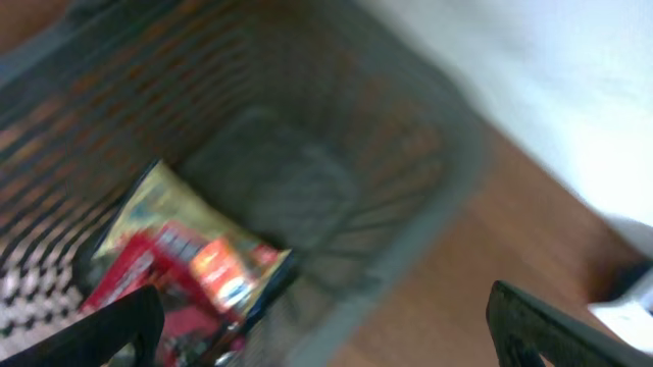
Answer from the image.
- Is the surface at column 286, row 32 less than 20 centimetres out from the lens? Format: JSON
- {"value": false}
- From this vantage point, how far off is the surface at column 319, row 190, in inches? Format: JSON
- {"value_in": 18.7}
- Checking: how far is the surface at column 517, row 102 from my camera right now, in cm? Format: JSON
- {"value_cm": 52.5}
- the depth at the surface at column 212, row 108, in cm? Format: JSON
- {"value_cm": 42.9}
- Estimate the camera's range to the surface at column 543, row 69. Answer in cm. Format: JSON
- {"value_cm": 45.6}
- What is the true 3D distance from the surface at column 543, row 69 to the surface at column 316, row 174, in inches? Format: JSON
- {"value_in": 13.7}
